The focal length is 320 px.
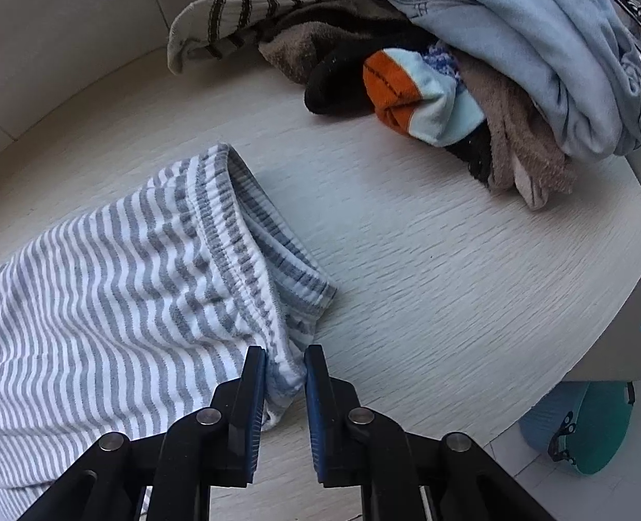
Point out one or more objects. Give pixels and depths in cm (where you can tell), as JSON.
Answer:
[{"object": "teal basket", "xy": [586, 428]}, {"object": "elastic waistband", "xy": [255, 247], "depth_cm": 14.6}, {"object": "pants", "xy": [79, 299], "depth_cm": 14.2}, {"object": "table", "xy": [467, 288], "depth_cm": 18.1}]

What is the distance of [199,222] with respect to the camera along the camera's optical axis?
0.147 m

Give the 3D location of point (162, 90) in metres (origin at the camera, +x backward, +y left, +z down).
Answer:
(-0.225, 0.133, -0.152)

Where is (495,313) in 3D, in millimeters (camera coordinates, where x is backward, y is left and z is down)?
(-178, -111, 32)

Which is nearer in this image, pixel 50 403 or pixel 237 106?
pixel 50 403

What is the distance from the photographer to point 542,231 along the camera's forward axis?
0.201 metres

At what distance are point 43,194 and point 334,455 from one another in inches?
11.40

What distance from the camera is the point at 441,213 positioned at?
19.7 centimetres

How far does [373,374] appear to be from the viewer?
6.45 inches

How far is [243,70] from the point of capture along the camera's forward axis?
0.767 feet

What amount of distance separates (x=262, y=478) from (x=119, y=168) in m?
0.234

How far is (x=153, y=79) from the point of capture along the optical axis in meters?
0.230

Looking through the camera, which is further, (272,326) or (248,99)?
(248,99)

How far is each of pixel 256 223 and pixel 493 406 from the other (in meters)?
0.179

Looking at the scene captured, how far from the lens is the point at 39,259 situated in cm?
15.2

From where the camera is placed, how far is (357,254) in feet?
0.605

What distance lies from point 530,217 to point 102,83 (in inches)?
16.02

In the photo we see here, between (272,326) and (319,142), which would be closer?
(272,326)
